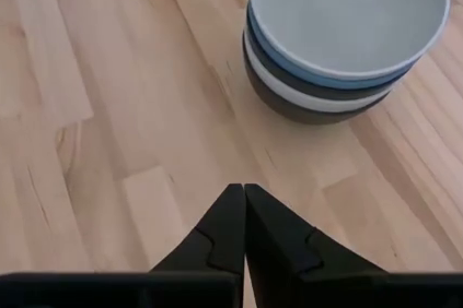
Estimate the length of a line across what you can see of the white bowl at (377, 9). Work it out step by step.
True size: about 13.9 cm
Opposite edges: (253, 9), (448, 9)
Apparent size = 448 - 253 = 195 px
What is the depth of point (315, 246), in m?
0.066
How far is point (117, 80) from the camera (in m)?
0.395
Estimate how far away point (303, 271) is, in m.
0.058
